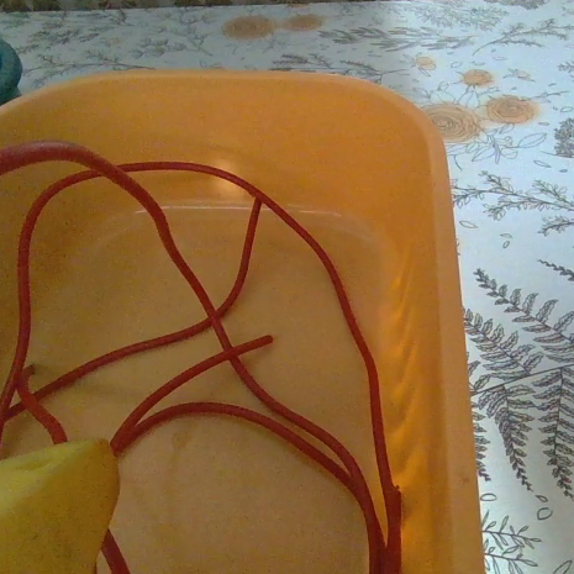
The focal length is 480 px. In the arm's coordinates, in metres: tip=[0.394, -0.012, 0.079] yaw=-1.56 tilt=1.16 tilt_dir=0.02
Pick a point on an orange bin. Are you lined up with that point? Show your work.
Orange bin: at (440, 303)
Spot straight below the gripper: (359, 537)
Gap right in the image ≈ 0.020 m
Gap up in the image ≈ 0.035 m
Image right, in the arm's axes = (cos(yaw), sin(yaw)) = (cos(-1.56), sin(-1.56)) = (0.011, -1.000)
Image up, in the arm's axes = (-sin(yaw), cos(yaw)) = (1.000, 0.011)
Move = gap right * image right + gap up * image up = 0.020 * (0.011, -1.000) + 0.035 * (1.000, 0.011) = (0.035, -0.020) m
Goal = tip + move = (0.394, -0.012) + (0.035, -0.020) = (0.429, -0.032) m
Length of the move = sqrt(0.035^2 + (-0.020)^2) = 0.040 m
Lined up (within 0.02 m)? 0.040 >= 0.02, so no
